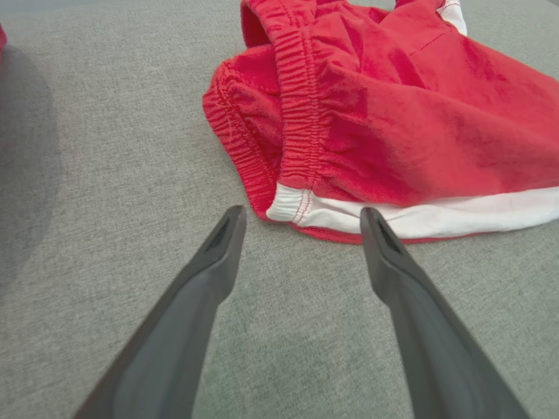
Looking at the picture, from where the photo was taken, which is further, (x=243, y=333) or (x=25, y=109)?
(x=25, y=109)

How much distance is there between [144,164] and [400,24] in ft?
0.693

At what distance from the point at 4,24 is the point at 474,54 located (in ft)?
1.233

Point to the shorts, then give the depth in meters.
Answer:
(416, 128), 0.131 meters

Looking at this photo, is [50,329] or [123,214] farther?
[123,214]

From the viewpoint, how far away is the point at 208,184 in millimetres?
166

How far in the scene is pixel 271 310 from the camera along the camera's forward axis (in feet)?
0.462

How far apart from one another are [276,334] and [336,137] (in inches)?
3.83

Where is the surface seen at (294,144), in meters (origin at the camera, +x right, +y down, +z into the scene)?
(0.007, -0.029, 0.126)

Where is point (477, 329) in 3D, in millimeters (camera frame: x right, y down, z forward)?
(110, 67, 150)

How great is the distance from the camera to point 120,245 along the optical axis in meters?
0.145

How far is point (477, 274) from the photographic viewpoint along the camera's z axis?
0.532 feet

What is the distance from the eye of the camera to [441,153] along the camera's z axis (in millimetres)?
144

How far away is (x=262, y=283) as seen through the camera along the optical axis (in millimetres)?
145

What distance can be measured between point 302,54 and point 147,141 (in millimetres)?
109

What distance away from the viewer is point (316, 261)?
0.153m

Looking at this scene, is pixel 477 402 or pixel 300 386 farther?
pixel 300 386

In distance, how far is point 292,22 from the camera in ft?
0.432
